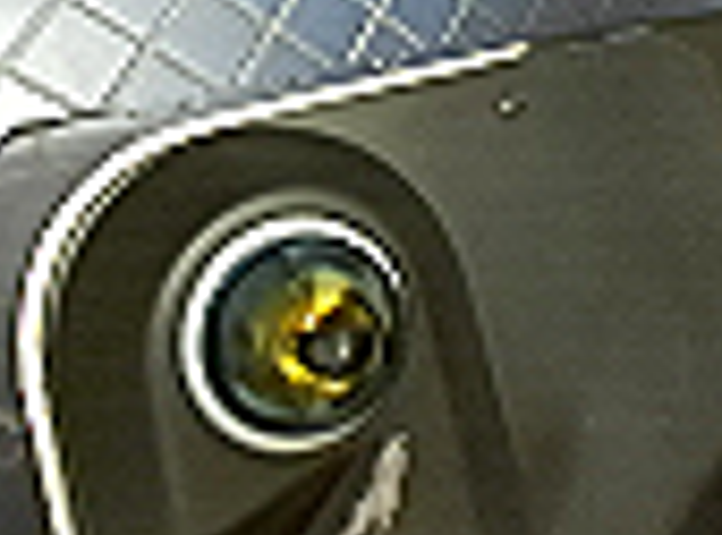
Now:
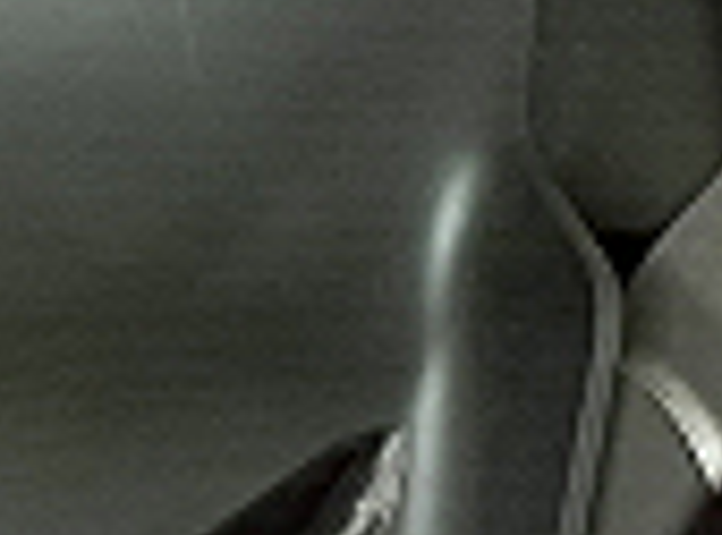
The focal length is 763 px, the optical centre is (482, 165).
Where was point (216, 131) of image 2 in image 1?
out of view
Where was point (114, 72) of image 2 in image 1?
out of view
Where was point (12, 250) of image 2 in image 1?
out of view
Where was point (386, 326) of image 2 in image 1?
out of view
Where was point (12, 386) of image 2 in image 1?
out of view
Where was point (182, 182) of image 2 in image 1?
out of view
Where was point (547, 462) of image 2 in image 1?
out of view
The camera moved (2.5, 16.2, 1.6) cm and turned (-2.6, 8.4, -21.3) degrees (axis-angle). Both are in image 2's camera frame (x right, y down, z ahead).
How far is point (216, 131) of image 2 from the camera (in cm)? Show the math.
In image 1: out of view, so can't triangulate
Estimated depth ≈ 19.5 cm
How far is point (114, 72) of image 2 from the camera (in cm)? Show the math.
In image 1: out of view, so can't triangulate
Estimated depth ≈ 18.0 cm
